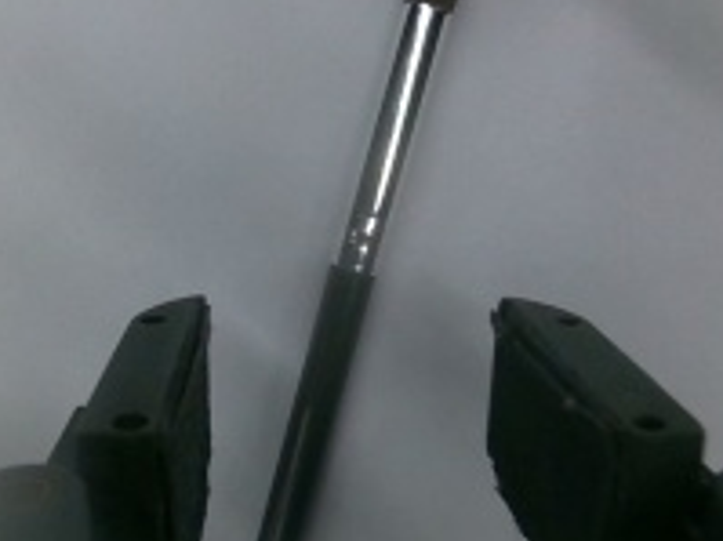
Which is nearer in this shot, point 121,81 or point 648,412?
point 648,412

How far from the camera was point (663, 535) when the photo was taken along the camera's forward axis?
7.1cm

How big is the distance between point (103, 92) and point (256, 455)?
64 millimetres

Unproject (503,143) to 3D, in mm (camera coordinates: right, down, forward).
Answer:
(21, -20, 126)

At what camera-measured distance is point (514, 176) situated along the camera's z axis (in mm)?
126

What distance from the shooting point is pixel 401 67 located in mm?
124

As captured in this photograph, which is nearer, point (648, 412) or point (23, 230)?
point (648, 412)

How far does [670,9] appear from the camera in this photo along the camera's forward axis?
0.408 feet

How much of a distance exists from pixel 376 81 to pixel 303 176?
0.060 ft

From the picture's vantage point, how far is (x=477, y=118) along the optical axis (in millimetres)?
125

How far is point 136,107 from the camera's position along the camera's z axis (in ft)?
0.406

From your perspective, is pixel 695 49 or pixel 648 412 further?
pixel 695 49

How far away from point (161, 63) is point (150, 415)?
7.1 centimetres

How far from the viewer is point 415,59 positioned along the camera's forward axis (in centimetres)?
12.3

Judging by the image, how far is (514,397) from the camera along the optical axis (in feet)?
0.304

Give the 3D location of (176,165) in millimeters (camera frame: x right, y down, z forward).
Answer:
(-30, -17, 125)

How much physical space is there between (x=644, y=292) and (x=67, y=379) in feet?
0.311

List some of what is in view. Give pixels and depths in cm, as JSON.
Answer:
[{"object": "slim black makeup brush", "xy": [368, 219], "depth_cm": 12.5}]
